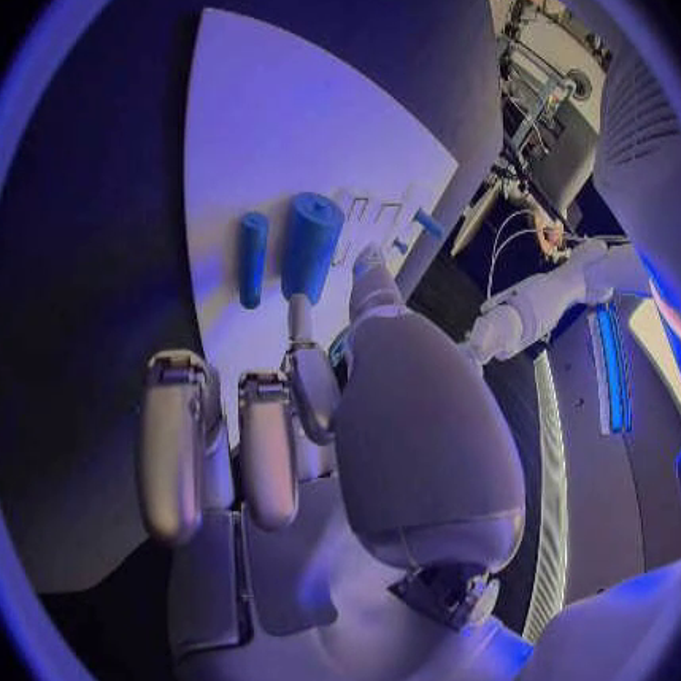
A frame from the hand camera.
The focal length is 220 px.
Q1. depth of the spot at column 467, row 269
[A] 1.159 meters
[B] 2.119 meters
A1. B

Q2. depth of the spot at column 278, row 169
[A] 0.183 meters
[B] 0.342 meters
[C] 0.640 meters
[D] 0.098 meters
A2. D

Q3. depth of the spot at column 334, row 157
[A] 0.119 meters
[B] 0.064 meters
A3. A

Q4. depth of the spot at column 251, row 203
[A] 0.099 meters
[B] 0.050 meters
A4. A

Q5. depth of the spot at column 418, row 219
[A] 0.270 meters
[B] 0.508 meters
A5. A

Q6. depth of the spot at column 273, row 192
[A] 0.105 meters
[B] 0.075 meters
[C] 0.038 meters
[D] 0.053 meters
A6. A

